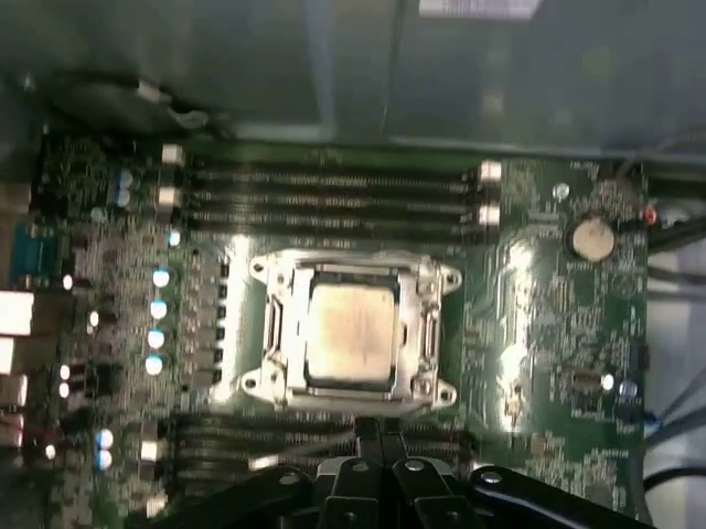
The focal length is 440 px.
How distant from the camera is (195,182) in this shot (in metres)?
0.212

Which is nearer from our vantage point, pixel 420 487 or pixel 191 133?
pixel 420 487

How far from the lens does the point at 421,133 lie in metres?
0.203

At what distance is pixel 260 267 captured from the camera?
0.214 meters

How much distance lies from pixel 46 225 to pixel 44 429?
98 mm

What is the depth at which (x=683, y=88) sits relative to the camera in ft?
0.483

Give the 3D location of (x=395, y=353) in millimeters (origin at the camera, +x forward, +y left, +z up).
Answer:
(205, -21, -39)

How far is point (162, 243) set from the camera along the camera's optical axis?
0.213 metres

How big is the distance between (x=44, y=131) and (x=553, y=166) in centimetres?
25.4

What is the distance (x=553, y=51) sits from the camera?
130 mm

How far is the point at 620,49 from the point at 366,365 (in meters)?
0.151

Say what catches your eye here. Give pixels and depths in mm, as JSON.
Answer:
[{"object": "green motherboard", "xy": [552, 319], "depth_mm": 212}, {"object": "grey metal cpu cover", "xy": [277, 321], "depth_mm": 208}]

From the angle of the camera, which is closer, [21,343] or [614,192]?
[21,343]

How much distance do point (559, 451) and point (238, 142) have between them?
21.7cm

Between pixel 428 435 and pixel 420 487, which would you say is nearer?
pixel 420 487

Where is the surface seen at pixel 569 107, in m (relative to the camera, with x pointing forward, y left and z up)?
(0.167, -0.084, 0.062)

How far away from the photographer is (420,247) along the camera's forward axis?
0.213 meters

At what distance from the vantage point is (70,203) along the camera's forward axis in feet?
0.711
